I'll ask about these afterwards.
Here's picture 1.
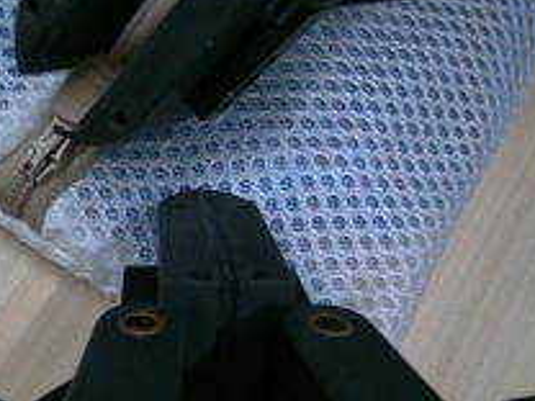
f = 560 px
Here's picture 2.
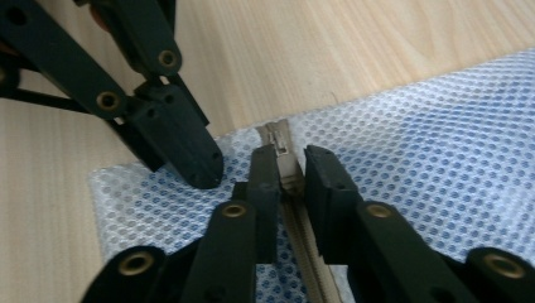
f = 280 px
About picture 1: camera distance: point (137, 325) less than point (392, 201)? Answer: Yep.
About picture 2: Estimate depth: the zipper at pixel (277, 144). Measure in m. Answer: 0.100 m.
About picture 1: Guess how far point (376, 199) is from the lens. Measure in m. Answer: 0.121 m.
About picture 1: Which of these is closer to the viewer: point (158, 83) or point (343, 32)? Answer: Point (158, 83).
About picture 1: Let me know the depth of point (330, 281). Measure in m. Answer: 0.115 m.
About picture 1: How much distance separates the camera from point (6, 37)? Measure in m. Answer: 0.108 m.
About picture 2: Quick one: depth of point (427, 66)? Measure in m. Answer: 0.145 m.
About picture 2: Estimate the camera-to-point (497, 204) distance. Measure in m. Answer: 0.099 m.
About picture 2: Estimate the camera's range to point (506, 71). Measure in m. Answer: 0.133 m.
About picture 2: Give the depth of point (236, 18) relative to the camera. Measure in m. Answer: 0.148 m.
